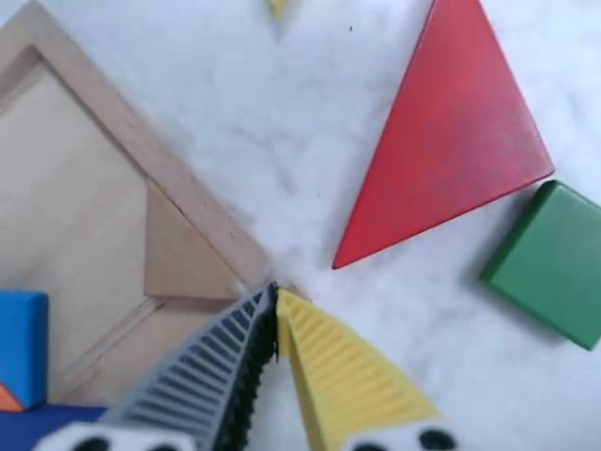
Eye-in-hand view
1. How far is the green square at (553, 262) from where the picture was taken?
12.3cm
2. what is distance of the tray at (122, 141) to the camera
13.6cm
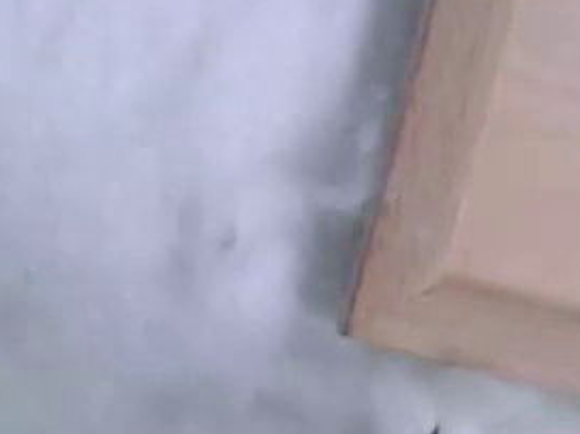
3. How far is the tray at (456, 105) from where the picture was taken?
12.8cm
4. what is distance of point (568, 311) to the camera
13.0cm
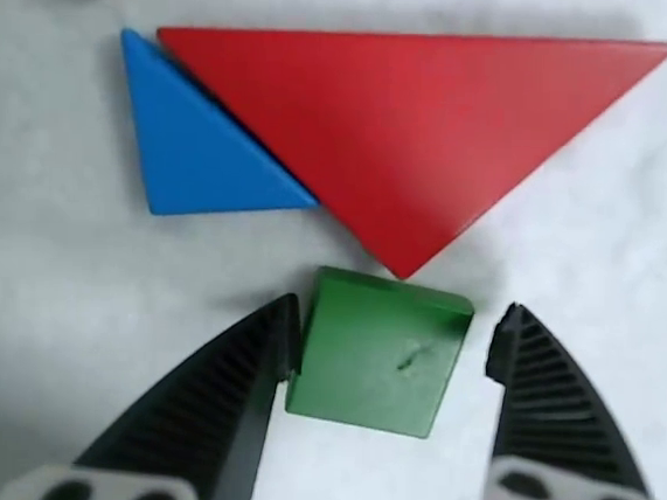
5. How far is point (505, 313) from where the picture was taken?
11.5cm
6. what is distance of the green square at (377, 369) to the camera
12.0cm
